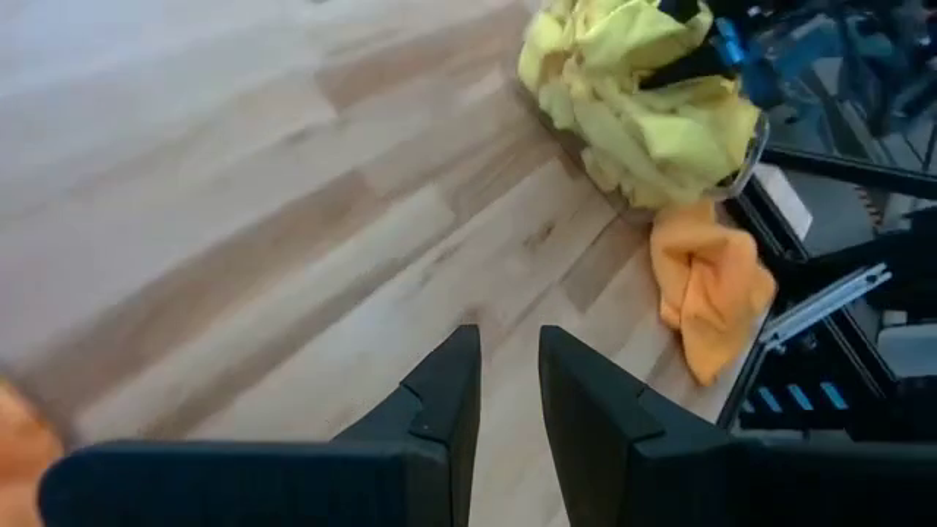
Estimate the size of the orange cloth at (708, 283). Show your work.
Real size ≈ 16.3 cm
Endpoints: (670, 208), (742, 347)
Apparent size = √((742 − 670)² + (347 − 208)²) = 157 px
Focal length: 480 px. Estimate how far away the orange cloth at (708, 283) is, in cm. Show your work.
Depth = focal length × real size ÷ apparent size = 480 × 16.3 ÷ 157 = 49.8 cm
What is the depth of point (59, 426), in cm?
24.5
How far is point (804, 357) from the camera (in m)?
0.648
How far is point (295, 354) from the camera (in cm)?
31.0
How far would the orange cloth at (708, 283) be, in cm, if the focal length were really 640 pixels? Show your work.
Depth = focal length × real size ÷ apparent size = 640 × 16.3 ÷ 157 = 66.4 cm
